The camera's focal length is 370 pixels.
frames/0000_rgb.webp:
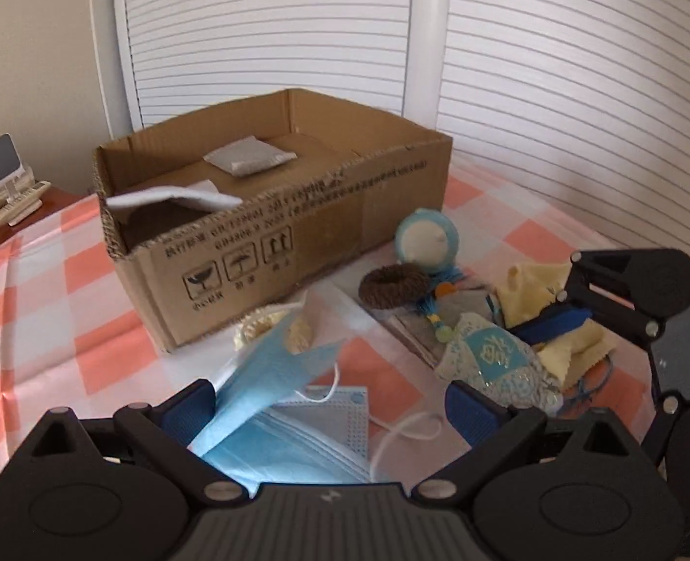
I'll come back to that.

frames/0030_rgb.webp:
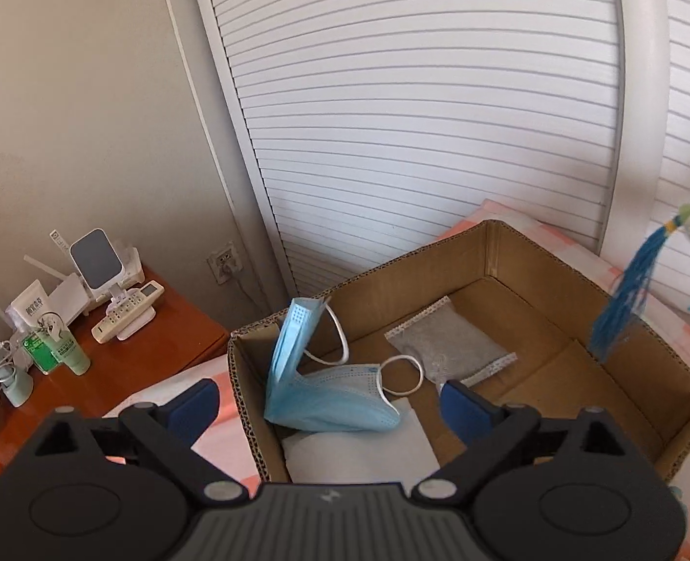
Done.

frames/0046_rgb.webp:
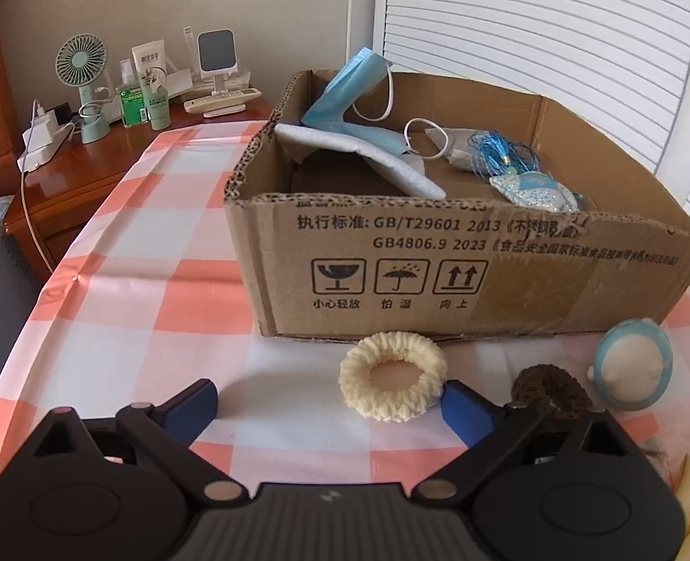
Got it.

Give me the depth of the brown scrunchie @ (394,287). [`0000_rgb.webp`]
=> 21.9 cm
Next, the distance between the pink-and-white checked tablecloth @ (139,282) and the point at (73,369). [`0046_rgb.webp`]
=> 6.5 cm
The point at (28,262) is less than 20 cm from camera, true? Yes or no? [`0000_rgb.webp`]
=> no
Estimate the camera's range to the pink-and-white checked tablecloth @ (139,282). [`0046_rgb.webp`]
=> 18.8 cm
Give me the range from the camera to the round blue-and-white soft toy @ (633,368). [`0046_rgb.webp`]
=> 12.1 cm
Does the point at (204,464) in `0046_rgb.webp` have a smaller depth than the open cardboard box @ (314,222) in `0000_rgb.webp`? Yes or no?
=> yes
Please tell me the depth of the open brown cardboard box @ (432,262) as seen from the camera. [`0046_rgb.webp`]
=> 13.2 cm
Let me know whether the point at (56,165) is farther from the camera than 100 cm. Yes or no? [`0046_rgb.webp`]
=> no
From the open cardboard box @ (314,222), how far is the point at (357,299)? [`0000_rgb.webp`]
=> 5.7 cm
